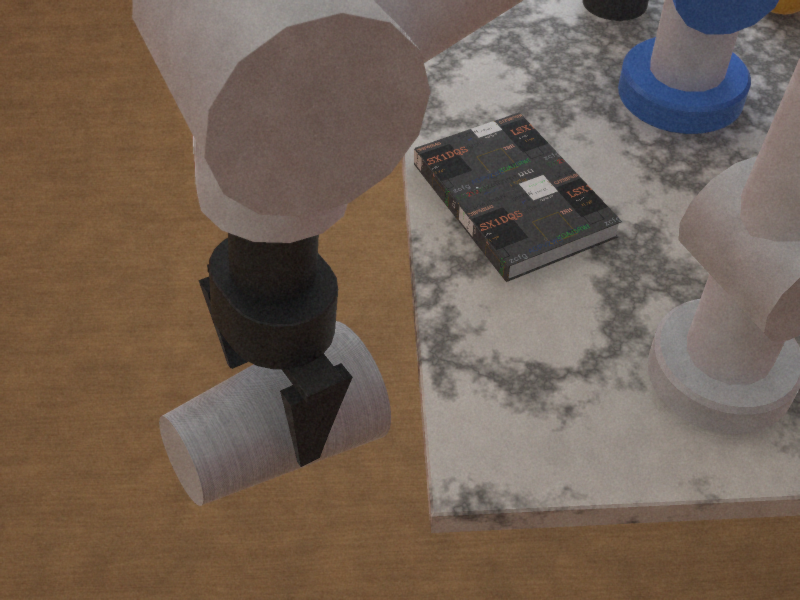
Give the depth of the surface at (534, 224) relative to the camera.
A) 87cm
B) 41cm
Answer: A
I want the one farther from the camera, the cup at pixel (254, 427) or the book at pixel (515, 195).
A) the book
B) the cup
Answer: A
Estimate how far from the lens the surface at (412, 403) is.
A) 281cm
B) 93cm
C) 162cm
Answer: C
